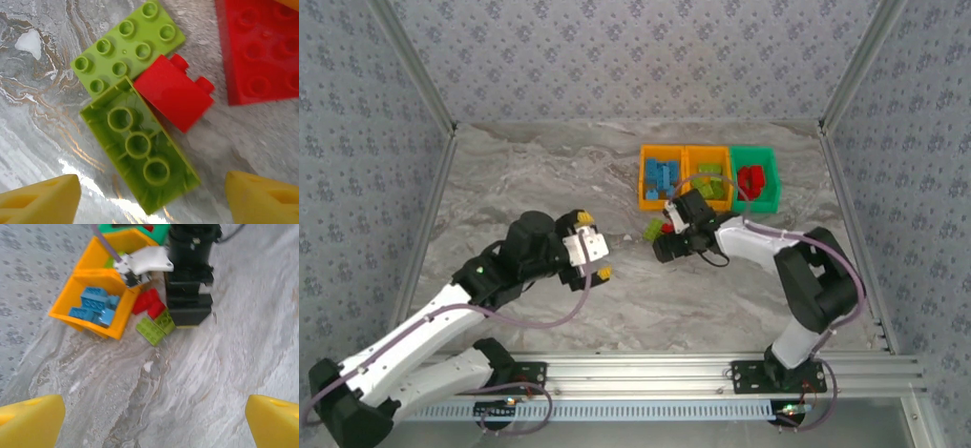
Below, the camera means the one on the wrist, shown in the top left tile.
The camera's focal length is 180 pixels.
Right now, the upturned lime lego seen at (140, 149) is 17mm from the gripper tips.
